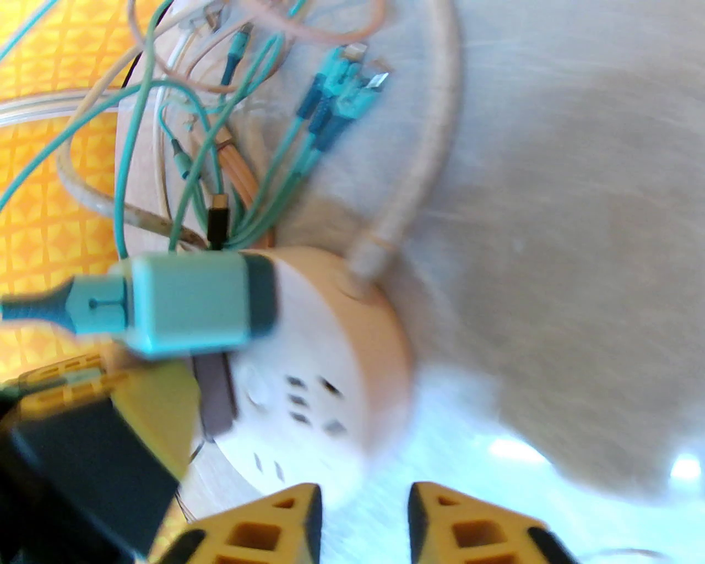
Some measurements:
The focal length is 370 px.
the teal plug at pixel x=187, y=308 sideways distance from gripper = 45 mm left.
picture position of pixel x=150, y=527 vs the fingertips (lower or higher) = Lower.
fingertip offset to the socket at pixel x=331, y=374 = 9 mm left / 20 mm up / 24 mm forward.
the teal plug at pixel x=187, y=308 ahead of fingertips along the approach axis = 21 mm.
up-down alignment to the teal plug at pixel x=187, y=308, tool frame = 43 mm up.
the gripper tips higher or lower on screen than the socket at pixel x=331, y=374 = Lower.
